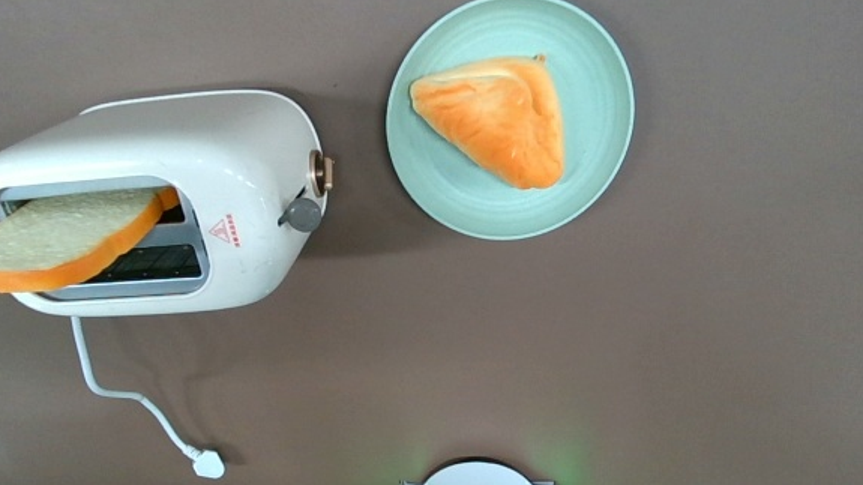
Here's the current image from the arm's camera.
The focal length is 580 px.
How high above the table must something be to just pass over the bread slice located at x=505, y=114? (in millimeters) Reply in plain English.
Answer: The top of the bread slice located at x=505, y=114 is 47 millimetres above the table.
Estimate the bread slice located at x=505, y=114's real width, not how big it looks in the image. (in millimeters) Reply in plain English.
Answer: The bread slice located at x=505, y=114 measures 104 millimetres across.
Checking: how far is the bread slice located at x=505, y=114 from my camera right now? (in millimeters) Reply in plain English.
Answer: From the viewpoint of this photo, the bread slice located at x=505, y=114 is 443 millimetres away.
